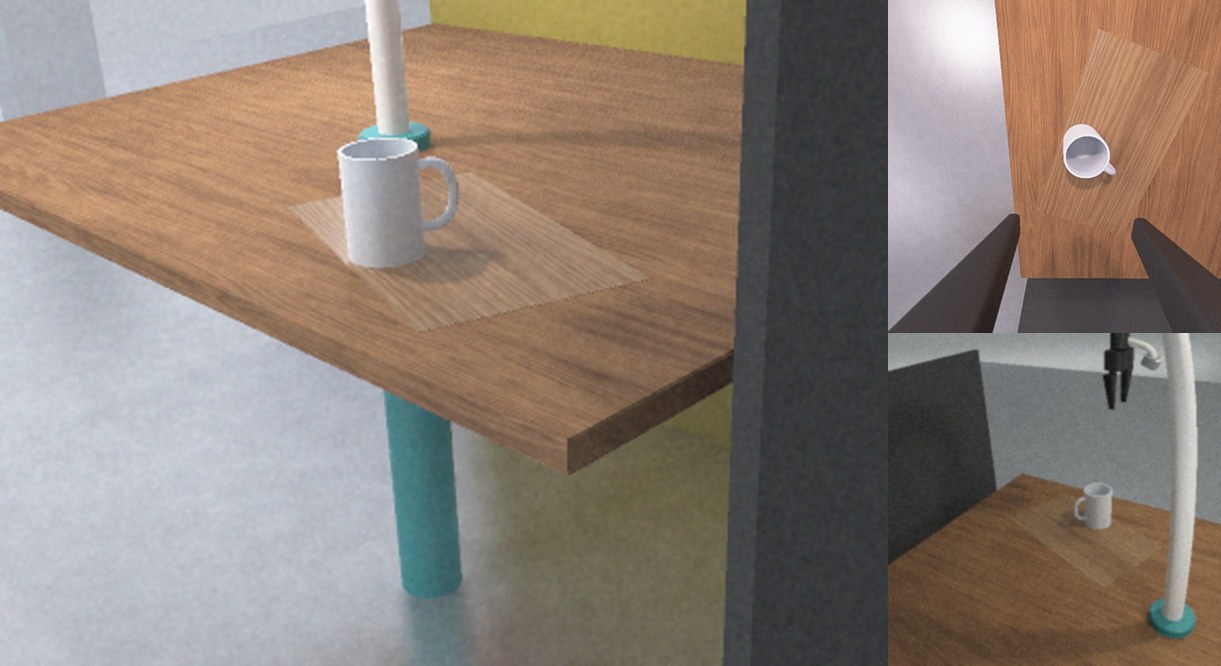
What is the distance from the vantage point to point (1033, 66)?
1.280 ft

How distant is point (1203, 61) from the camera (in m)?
0.38

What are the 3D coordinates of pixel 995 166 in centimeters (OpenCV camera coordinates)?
(-33.2, -0.1, 117.3)

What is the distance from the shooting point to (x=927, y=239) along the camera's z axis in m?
1.36

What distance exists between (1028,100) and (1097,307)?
0.63 metres

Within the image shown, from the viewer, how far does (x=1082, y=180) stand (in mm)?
465

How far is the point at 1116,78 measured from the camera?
391 mm

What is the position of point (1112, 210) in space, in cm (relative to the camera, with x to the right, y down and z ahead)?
(13.7, 10.3, 48.9)

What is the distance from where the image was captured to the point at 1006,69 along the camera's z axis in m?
0.39

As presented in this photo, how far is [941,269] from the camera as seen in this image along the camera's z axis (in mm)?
1447

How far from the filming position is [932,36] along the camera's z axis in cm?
96.4

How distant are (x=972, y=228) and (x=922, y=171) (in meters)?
0.45

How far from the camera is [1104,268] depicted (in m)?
0.55

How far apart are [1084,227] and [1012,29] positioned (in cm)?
44.2

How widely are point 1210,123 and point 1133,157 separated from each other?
16.4 cm

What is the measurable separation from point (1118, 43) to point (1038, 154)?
25.9 cm

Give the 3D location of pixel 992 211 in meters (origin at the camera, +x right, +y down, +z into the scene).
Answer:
(-0.379, 0.274, 1.275)
